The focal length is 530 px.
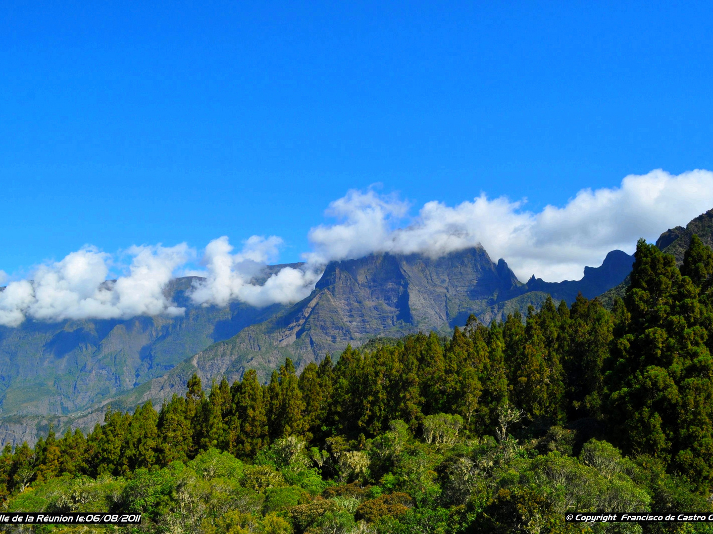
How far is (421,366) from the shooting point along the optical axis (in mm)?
76697

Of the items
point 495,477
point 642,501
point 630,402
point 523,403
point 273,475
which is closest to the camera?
point 642,501

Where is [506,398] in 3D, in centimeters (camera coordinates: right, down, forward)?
(1769, 1560, 6234)

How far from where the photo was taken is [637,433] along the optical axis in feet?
123

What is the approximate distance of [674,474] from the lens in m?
33.9

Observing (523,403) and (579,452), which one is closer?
(579,452)

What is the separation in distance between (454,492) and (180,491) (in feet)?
62.8

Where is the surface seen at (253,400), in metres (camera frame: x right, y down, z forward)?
(-14.63, 19.14, 76.11)

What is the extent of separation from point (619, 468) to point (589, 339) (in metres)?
41.2

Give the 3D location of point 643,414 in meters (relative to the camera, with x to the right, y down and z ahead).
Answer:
(20.60, 10.59, 37.72)

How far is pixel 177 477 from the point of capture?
4225 centimetres

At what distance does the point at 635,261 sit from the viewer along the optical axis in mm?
45127

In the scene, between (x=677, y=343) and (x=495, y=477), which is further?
(x=677, y=343)

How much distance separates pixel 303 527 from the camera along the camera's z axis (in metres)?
33.3

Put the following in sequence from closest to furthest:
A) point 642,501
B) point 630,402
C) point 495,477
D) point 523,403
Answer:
point 642,501 < point 495,477 < point 630,402 < point 523,403

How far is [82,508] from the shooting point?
135 ft

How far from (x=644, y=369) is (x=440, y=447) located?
2282 centimetres

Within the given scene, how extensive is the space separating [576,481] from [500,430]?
105ft

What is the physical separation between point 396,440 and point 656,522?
29017 mm

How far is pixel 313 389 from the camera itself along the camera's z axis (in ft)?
259

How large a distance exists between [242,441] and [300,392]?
1116 cm

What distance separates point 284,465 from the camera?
58971mm

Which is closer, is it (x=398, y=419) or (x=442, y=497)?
(x=442, y=497)
